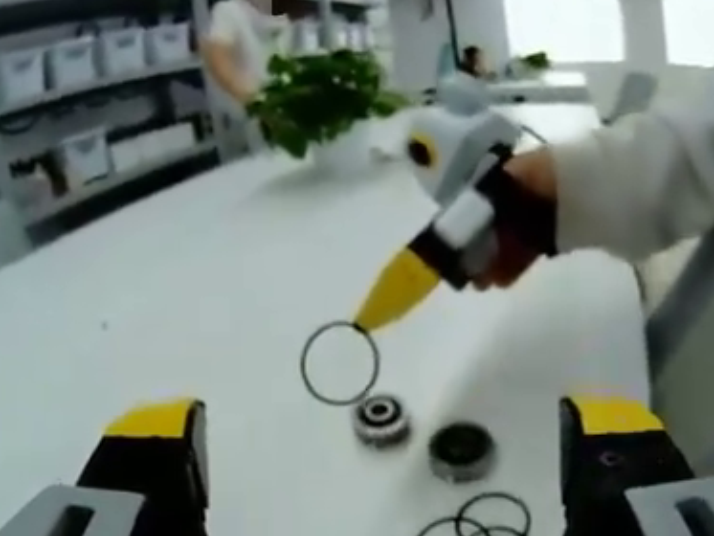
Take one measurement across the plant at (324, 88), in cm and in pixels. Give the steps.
True size ≈ 29.6 cm
Edges: (259, 120), (378, 63)
Size in pixels = √((378 - 259)² + (120 - 63)²) = 132 px
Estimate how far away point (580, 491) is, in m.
0.07
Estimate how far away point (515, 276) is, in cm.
28.1
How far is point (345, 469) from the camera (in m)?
0.23
